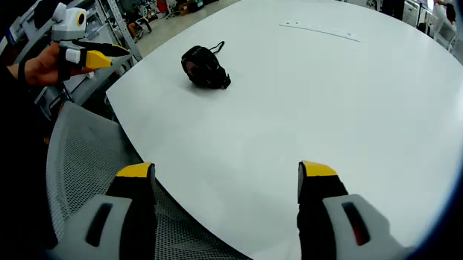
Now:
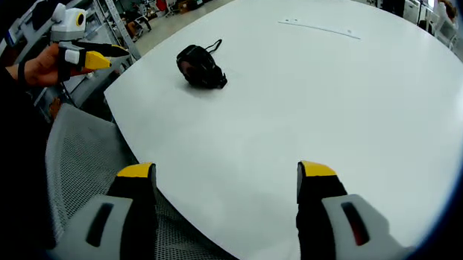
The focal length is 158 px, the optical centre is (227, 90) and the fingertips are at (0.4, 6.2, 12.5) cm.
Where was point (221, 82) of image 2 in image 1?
[224, 83]
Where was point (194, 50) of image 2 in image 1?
[199, 50]
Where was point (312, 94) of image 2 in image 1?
[313, 94]
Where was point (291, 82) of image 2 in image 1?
[292, 83]
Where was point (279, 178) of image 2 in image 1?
[279, 178]
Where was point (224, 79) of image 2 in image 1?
[227, 79]
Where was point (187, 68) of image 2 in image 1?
[192, 69]
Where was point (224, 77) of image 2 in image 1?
[228, 77]
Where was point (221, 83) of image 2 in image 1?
[225, 83]
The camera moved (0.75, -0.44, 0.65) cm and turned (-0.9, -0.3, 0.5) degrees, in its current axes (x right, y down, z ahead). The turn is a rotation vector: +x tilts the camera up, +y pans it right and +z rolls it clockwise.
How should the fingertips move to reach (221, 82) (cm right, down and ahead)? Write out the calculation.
Same point in image 1: (224, 83)
Lens distortion: small
Without the rotation = (224, 83) rotated by (0.9, 0.3, -0.5) degrees = (225, 81)
Parallax in x = 225 - 221 = 4 px, too small to triangulate
Estimated depth: about 32.0 cm
Right of the camera: about -1.4 cm
Down from the camera: about -1.5 cm
From the fingertips = (right, down, depth) - fingertips = (-1.4, -1.5, 32.0) - (0.4, 6.2, 12.5) = (-1.8, -7.7, 19.5) cm
Between the fingers? no
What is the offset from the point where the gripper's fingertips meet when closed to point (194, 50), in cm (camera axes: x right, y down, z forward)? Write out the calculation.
Same point in image 1: (199, 50)
Lens distortion: small
Without the rotation = (199, 50) rotated by (0.9, 0.3, -0.5) degrees = (199, 48)
Parallax in x = 199 - 194 = 5 px, too small to triangulate
Estimated depth: about 30.1 cm
Right of the camera: about -6.7 cm
Down from the camera: about -7.9 cm
From the fingertips = (right, down, depth) - fingertips = (-6.7, -7.9, 30.1) - (0.4, 6.2, 12.5) = (-7.1, -14.1, 17.6) cm
Between the fingers? no
